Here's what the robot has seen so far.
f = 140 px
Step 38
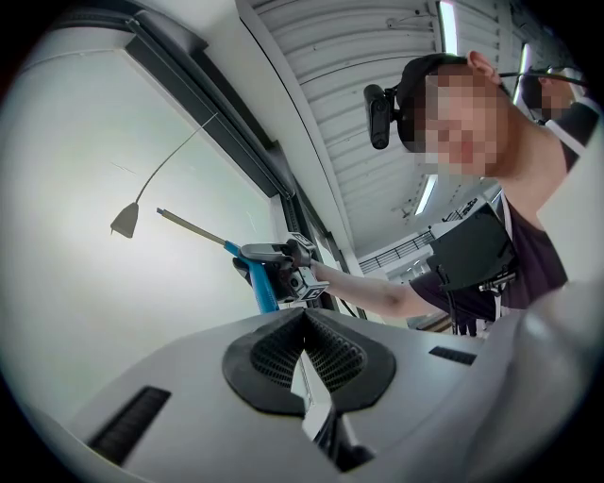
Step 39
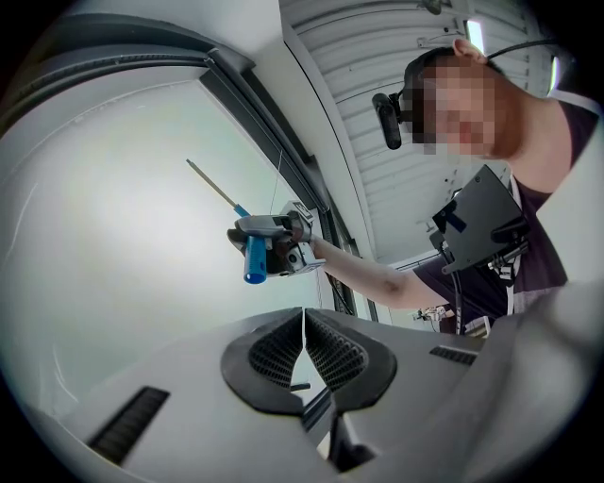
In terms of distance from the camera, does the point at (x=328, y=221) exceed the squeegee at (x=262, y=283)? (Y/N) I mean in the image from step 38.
Y
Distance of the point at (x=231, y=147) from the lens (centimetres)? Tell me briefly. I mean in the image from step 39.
Roughly 35.6 centimetres from the viewpoint.
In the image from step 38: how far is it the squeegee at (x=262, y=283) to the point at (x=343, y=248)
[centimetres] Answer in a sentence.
They're about 294.9 centimetres apart.
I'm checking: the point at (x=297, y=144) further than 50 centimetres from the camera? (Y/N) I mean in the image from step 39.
Y
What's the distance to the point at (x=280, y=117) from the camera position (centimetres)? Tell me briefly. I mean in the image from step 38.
Maybe 89.1 centimetres.
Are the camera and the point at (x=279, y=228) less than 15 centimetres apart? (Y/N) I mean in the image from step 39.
N
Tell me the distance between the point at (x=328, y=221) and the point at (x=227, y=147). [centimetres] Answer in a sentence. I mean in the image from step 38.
My estimate is 187.4 centimetres.
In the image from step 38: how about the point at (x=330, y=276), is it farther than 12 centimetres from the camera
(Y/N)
Y
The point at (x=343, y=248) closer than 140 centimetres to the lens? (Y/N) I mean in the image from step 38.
N
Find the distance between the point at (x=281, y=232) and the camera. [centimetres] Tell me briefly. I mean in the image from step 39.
About 26.0 centimetres from the camera.
